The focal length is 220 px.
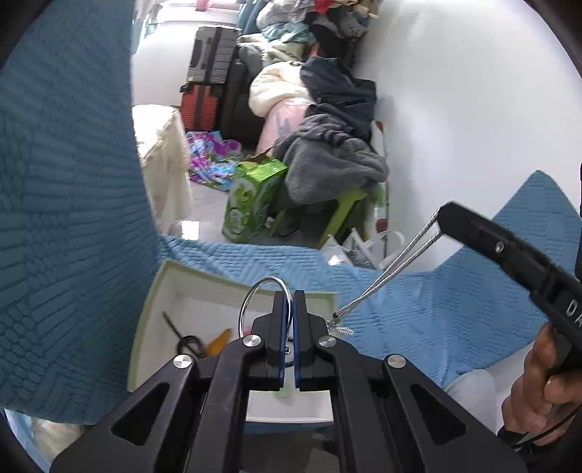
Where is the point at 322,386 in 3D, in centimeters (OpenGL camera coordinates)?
(1.2, -5.2, -6.7)

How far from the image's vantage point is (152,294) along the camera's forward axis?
232 mm

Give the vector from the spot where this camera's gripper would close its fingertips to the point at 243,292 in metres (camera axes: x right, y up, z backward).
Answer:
(-0.060, -0.036, -0.166)

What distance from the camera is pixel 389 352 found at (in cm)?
38.3

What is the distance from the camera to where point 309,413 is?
10.67 inches

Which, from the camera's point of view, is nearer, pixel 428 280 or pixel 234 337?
pixel 234 337

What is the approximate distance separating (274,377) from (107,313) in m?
0.254

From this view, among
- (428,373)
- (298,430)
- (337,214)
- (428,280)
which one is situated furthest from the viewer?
(337,214)

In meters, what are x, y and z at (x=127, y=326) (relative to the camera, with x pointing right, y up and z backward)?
(-0.230, -0.123, -0.243)

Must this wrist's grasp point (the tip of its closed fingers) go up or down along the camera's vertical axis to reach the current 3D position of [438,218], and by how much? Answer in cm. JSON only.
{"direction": "up", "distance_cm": 4.7}

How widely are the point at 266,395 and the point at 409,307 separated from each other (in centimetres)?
40.5

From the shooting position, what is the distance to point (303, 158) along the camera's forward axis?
28.84 inches

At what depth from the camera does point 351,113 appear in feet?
2.481

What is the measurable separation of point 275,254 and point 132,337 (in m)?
0.315

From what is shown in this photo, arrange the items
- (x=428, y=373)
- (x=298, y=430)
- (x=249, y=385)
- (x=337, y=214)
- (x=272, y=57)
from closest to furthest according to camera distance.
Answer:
(x=249, y=385) < (x=298, y=430) < (x=428, y=373) < (x=337, y=214) < (x=272, y=57)

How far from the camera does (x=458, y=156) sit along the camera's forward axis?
557 millimetres

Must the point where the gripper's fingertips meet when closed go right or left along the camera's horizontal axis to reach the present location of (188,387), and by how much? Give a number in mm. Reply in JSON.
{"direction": "left", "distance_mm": 32}

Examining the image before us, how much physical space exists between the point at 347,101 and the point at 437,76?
422 millimetres

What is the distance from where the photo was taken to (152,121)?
431 millimetres

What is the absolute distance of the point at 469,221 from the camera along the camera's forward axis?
0.084 m

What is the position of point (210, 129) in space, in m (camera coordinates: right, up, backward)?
(-0.523, 0.748, -1.308)

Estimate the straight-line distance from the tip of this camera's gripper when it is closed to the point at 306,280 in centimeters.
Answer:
31.6

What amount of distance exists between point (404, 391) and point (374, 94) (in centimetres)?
116.1

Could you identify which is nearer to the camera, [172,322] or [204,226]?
[172,322]

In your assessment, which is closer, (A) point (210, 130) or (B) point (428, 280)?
(B) point (428, 280)

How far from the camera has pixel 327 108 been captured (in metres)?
0.756

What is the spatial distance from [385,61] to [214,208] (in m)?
1.222
